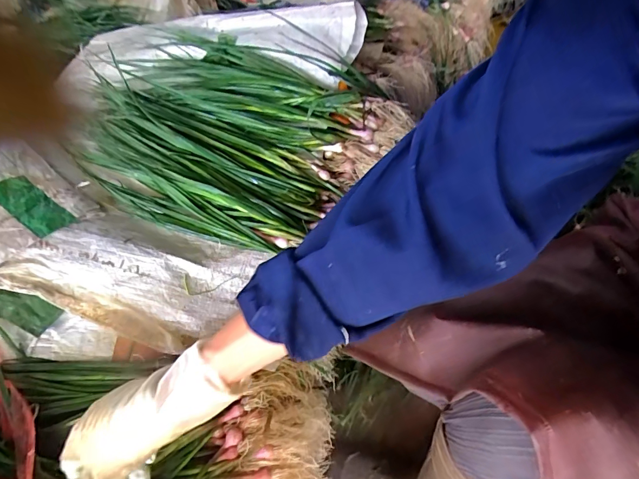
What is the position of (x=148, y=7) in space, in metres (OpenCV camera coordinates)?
(-0.501, -0.679, 1.127)

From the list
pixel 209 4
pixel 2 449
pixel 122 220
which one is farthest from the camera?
pixel 209 4

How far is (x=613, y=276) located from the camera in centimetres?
36.2

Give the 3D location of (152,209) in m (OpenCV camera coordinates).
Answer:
(-0.240, -0.042, 0.553)

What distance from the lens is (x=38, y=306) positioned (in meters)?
0.490

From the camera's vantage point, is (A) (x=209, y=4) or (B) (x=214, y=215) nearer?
(B) (x=214, y=215)

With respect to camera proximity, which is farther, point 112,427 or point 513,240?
point 112,427

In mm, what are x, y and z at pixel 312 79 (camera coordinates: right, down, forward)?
(-11, -271, 651)

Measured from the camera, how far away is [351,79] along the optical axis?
667 mm

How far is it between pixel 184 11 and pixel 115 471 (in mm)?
1361

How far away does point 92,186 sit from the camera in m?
0.586

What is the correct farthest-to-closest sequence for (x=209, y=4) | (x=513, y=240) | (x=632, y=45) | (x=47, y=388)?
(x=209, y=4) > (x=47, y=388) > (x=513, y=240) > (x=632, y=45)

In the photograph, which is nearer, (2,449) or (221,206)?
(2,449)

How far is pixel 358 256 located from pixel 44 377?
16.76 inches

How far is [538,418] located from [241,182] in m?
0.460

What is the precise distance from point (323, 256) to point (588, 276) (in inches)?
10.30

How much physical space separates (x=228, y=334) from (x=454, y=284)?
0.591 ft

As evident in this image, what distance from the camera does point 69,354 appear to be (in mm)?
479

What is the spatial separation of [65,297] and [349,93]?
481mm

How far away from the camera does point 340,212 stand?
0.281 metres

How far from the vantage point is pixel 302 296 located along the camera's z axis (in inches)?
11.42

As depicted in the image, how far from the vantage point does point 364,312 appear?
0.289 meters

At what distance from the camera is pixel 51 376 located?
454 millimetres
